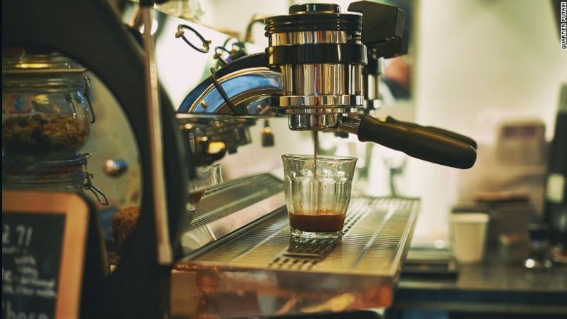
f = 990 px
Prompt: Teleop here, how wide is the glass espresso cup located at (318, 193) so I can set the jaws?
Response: 0.06 metres.

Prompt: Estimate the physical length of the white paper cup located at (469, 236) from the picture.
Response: 0.09 metres.

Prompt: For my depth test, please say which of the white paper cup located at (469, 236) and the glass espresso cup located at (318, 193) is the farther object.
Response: The white paper cup.

